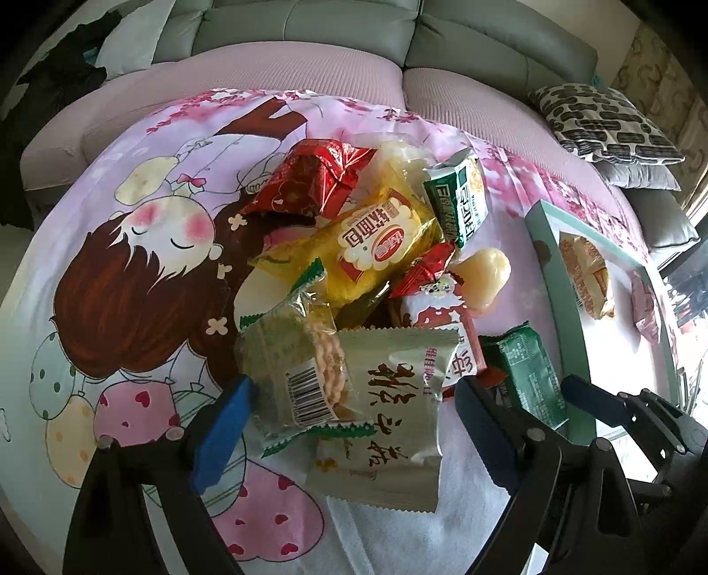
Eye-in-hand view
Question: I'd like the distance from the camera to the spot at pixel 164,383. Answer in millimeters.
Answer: 116 millimeters

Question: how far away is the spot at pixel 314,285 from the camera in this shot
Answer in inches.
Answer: 4.5 inches

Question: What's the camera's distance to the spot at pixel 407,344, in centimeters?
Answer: 11.7 centimeters

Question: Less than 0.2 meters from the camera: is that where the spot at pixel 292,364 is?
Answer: yes

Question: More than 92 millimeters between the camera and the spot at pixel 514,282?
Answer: yes

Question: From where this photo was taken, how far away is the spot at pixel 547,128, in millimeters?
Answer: 425 millimeters

